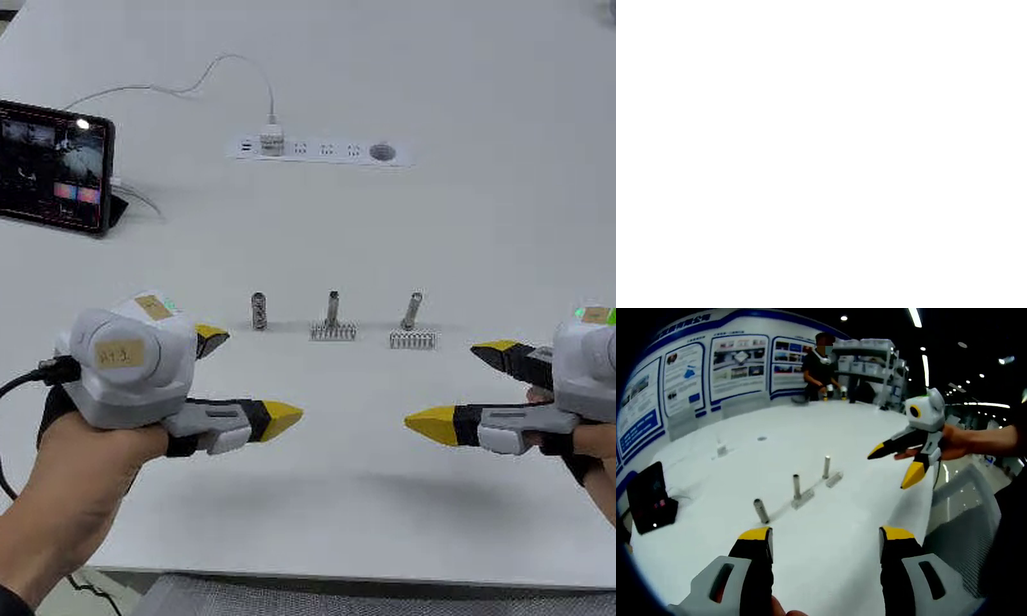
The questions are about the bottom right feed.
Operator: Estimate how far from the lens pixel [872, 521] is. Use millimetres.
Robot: 233 millimeters
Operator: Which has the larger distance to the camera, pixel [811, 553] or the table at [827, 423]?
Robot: The table at [827, 423]
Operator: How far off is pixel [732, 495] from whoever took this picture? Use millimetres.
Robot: 252 millimeters
